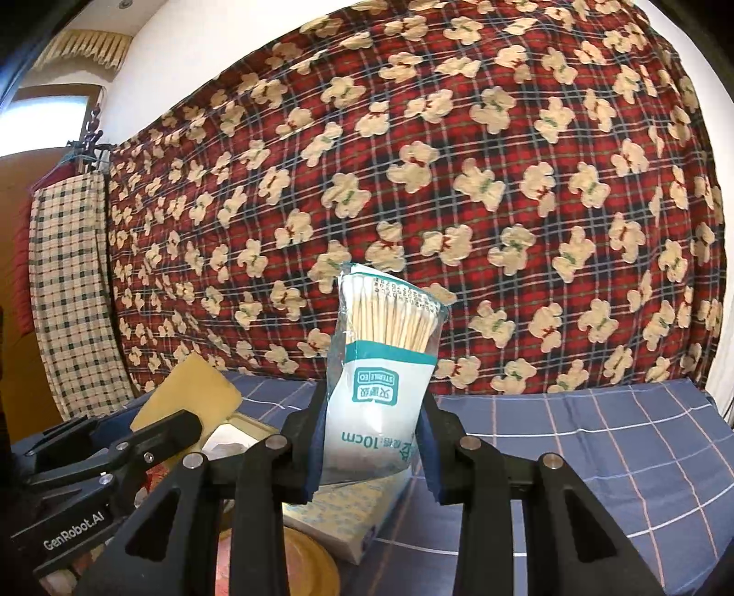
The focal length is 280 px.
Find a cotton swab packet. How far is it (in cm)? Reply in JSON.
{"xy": [380, 363], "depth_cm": 10.4}
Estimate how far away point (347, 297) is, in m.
0.134
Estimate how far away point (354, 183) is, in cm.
38.4
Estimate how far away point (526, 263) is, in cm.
36.0
